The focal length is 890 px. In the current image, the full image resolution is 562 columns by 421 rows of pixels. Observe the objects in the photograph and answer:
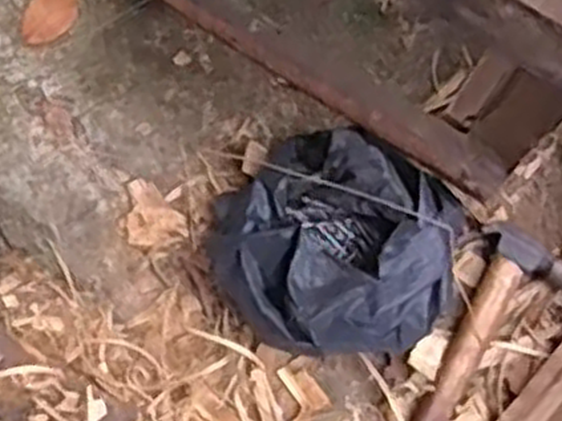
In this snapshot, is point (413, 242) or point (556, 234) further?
point (556, 234)

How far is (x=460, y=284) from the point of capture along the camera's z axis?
702 millimetres

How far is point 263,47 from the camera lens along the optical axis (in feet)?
2.195

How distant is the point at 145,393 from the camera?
69.1cm

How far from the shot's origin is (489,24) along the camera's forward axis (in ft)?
1.586

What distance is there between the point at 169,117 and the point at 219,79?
0.175 feet

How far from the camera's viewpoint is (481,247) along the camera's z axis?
2.332 ft

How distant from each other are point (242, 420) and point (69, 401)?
0.130 m

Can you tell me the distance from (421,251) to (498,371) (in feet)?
0.383

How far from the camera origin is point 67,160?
0.719 meters

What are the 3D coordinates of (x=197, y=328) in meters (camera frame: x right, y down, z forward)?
(-0.065, 0.091, 0.681)

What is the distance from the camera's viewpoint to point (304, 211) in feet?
2.238

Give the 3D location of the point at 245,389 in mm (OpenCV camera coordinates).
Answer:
(-27, 135, 667)

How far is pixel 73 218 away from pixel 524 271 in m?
0.355

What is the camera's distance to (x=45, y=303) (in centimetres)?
72.3

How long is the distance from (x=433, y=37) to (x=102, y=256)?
332mm

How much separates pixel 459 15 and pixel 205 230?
27.8 cm

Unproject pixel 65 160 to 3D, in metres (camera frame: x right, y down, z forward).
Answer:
(-0.175, -0.041, 0.719)

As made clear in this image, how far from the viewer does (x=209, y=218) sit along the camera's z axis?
0.699 metres

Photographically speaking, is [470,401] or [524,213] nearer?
[470,401]
